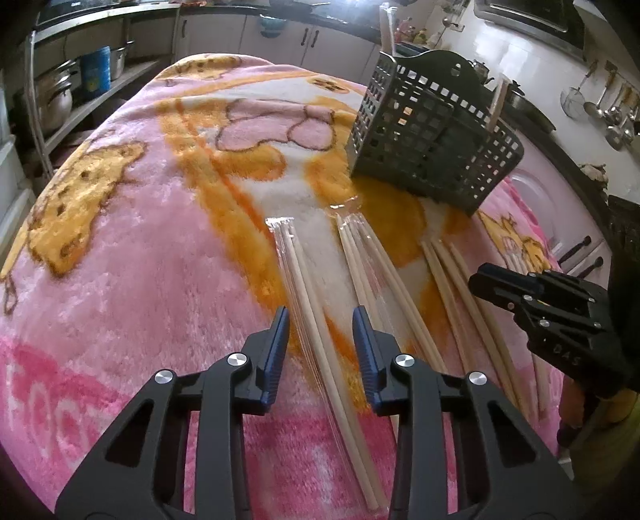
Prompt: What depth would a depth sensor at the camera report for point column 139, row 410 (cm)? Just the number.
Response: 4.6

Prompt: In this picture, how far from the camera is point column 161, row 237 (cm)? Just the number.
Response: 13.8

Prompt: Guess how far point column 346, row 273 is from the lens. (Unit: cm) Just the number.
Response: 16.5

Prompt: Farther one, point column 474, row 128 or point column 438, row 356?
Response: point column 474, row 128

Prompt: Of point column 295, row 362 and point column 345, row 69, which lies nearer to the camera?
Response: point column 295, row 362

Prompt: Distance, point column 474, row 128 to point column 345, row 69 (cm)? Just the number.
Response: 156.6

